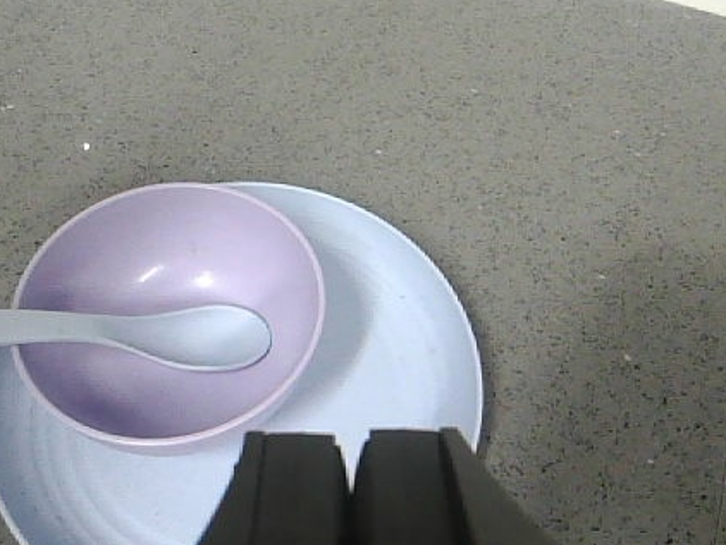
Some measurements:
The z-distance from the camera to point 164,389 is 15 inches.
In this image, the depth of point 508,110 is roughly 21 inches.
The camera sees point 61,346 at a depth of 15 inches.
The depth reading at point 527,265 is 18 inches.
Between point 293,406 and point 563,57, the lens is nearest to point 293,406.
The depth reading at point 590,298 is 18 inches.
